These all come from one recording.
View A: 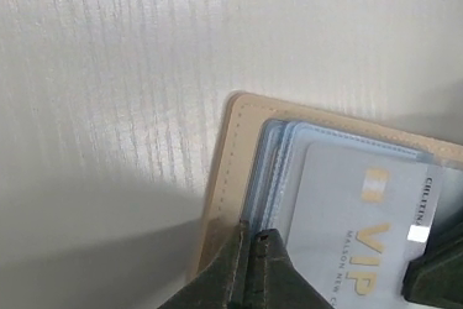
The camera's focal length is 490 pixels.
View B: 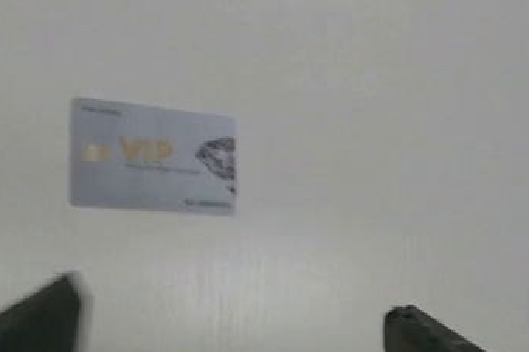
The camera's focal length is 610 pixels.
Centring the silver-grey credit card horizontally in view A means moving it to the left.
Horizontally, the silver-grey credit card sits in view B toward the left.
